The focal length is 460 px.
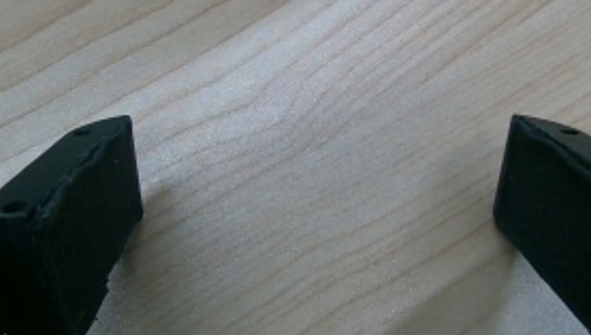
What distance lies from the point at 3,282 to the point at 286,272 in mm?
55

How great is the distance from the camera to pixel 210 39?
4.88 inches

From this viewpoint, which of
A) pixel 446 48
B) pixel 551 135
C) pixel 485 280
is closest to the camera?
pixel 551 135

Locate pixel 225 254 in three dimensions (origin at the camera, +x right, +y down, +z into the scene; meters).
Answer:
(-0.016, 0.019, 0.103)

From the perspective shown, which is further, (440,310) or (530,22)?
(530,22)

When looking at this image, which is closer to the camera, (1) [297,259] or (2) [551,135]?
(2) [551,135]

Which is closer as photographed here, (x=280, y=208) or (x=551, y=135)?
(x=551, y=135)

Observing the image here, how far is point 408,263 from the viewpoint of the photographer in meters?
0.103

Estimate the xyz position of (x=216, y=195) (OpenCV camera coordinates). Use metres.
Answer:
(-0.018, 0.006, 0.108)

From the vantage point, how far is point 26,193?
66 mm

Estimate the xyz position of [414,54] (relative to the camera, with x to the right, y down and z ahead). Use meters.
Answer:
(0.032, -0.030, 0.124)

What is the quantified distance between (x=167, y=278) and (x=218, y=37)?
6.4cm

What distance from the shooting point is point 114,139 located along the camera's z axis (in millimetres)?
83

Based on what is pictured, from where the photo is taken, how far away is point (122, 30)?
4.89 inches

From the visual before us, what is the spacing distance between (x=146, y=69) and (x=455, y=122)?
81 millimetres

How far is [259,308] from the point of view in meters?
0.099

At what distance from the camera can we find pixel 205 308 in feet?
0.324

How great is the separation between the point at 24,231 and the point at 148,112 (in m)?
0.058

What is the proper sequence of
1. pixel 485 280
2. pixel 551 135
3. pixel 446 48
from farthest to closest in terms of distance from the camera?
pixel 446 48, pixel 485 280, pixel 551 135

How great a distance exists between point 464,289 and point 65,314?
0.256ft

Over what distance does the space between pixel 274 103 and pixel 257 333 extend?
0.055 metres

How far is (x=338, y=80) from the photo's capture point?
12.0 cm

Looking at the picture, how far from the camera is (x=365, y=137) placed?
0.375ft
